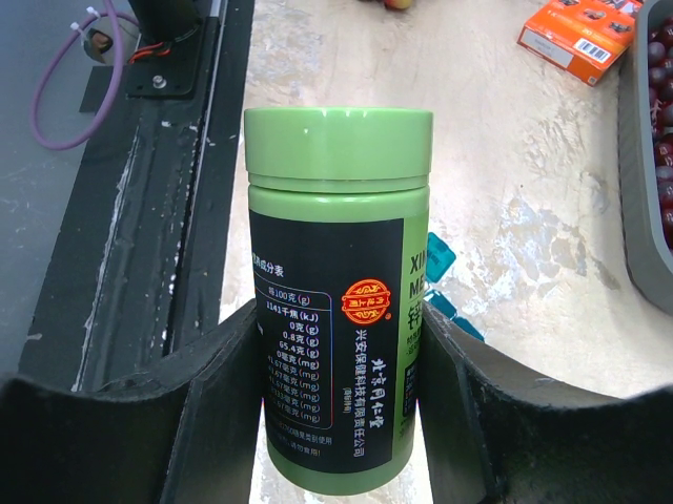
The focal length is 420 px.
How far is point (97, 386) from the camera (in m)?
0.32
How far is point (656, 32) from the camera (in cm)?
41.0
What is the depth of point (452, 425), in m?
0.10
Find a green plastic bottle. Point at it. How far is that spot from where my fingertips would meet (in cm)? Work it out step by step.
Where the fingertips would meet: at (340, 308), depth ≈ 14.9 cm
Green plastic bottle: at (340, 193), depth ≈ 9.3 cm
Ahead = object depth - fingertip depth = 9.3 - 14.9 = -5.6 cm
Right of the fingertips ≈ 0.0 cm
Down from the fingertips ≈ -3.2 cm
Straight-line distance = √(ahead² + right² + down²) = √((-5.6)² + 0.0² + (-3.2)²) = 6.4 cm
